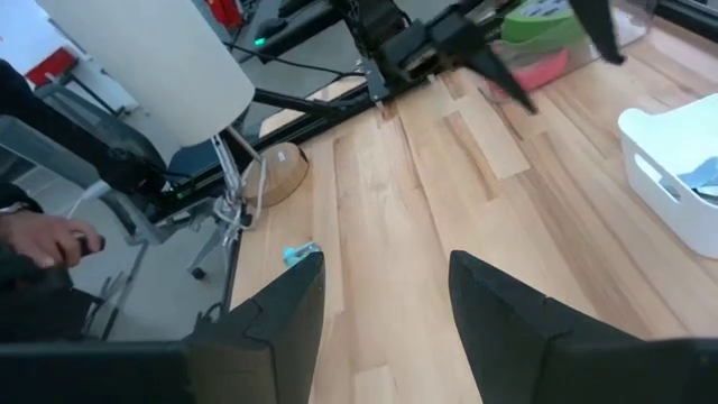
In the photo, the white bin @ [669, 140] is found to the right of the gripper.
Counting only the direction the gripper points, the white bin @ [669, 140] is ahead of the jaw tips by 0.270 metres.
